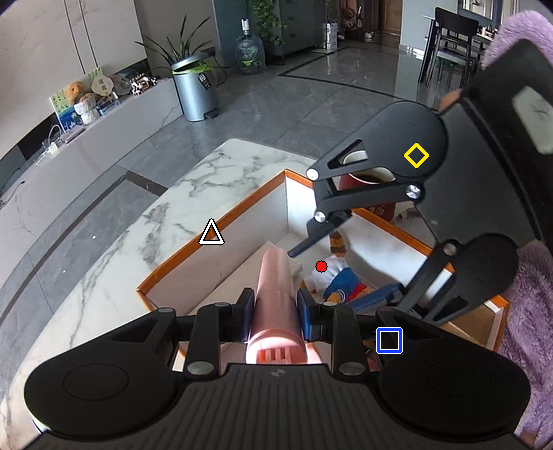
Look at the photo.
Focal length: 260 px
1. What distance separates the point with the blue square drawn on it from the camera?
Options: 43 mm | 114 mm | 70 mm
70 mm
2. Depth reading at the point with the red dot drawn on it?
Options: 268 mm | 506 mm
268 mm
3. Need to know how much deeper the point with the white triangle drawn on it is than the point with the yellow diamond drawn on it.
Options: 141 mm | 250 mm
141 mm
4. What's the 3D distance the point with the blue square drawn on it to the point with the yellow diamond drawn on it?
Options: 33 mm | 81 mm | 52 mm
81 mm
